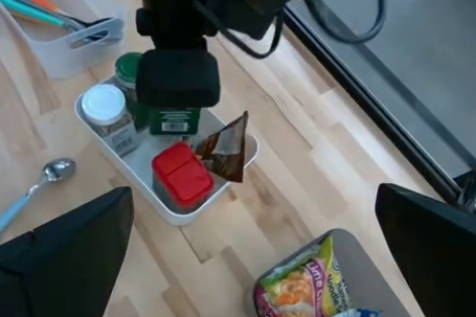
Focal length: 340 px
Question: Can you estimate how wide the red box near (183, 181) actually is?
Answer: 6.1 cm

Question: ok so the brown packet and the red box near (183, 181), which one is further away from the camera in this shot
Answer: the brown packet

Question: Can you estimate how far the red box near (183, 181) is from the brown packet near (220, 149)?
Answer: 7.5 cm

